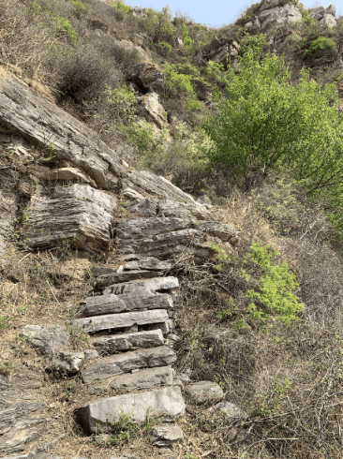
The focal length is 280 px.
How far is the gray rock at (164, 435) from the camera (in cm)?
328.9
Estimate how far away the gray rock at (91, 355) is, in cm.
389.6
